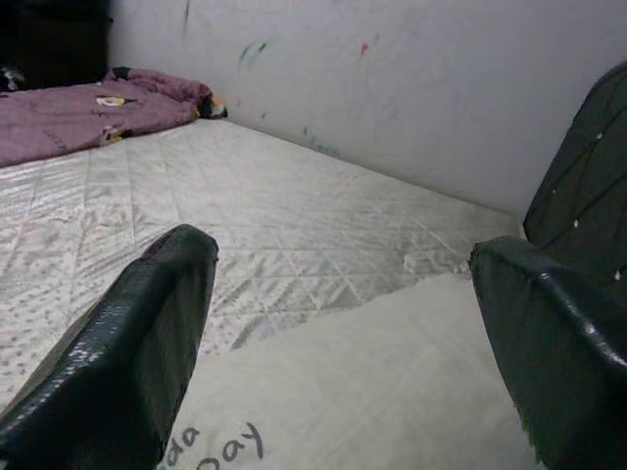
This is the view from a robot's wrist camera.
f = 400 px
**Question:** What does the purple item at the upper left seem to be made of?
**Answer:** Soft fabric

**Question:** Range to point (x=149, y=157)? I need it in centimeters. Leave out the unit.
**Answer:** 112.7

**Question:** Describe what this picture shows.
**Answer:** Two dark gripper fingers reach over a pale surface with handwriting on it, with a quilted, mattress-like surface, a purple printed cloth, a dark padded panel and a marked white wall beyond.

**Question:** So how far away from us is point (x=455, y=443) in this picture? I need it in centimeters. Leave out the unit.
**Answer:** 32.1

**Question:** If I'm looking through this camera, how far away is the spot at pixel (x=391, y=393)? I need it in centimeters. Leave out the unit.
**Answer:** 35.8

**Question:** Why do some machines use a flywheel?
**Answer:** A flywheel stores rotational energy and helps keep the machine's speed steady.

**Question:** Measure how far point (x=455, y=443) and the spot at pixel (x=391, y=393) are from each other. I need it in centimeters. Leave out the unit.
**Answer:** 6.3

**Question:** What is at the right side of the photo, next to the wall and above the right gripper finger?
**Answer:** A dark padded panel with a diamond pattern

